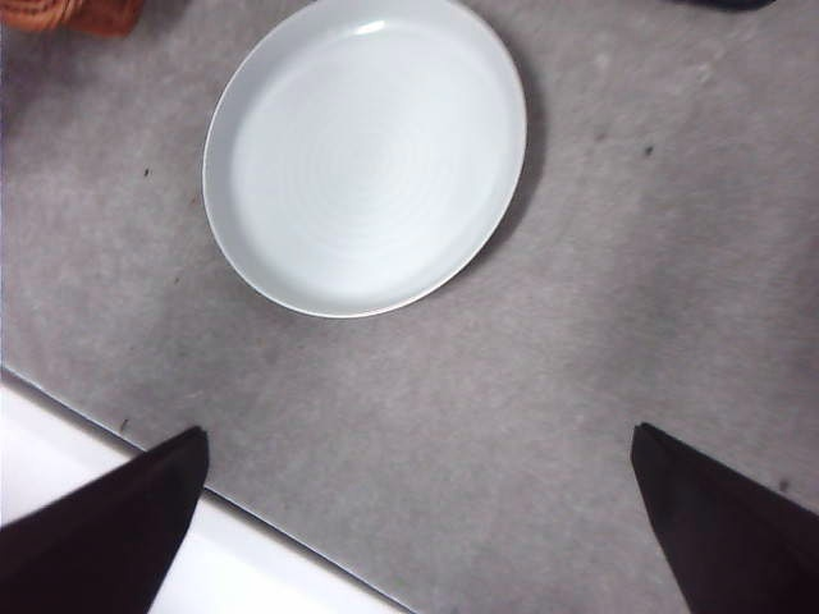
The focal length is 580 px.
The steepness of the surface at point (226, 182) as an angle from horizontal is 40 deg.
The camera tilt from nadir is 19 deg.
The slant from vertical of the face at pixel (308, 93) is 88 deg.
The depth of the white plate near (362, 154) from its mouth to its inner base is 1.5 cm.
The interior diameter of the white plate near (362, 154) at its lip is 17.6 cm.
